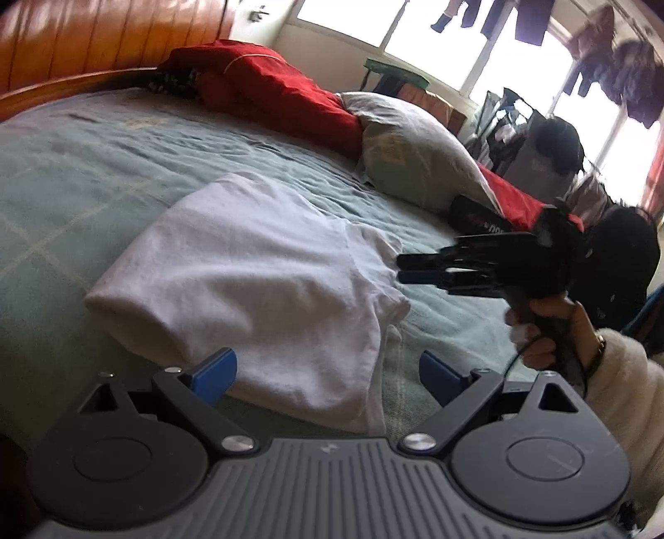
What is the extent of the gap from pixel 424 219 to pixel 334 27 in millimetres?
2282

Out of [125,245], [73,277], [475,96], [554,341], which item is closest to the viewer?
[73,277]

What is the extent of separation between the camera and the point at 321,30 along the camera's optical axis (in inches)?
73.90

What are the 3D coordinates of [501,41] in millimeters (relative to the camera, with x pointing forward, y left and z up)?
(1741, -1481, 2055)

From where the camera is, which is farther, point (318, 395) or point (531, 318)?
point (531, 318)

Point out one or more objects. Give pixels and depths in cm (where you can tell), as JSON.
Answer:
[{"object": "wooden headboard", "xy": [103, 37]}, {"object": "red quilt", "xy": [265, 86], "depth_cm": 70.0}, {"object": "fluffy white sleeve", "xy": [623, 394]}, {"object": "pale pillow", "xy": [415, 153], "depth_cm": 70.5}, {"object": "white garment", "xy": [257, 282], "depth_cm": 20.7}, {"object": "green bedspread", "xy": [84, 173], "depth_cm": 26.4}]

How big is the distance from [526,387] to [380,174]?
0.666m

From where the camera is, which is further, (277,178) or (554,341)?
(277,178)

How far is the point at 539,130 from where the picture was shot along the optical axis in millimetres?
1508

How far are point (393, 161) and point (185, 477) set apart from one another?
742mm

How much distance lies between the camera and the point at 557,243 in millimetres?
240

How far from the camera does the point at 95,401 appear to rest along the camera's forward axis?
0.222 ft

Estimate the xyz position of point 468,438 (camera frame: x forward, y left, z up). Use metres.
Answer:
(0.058, -0.031, -0.036)

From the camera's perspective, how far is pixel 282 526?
3.8 cm

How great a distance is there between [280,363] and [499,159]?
7.011 ft

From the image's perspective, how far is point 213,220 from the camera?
0.235 meters

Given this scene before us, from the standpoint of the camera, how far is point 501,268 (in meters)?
0.263

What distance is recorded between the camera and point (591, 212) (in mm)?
1589
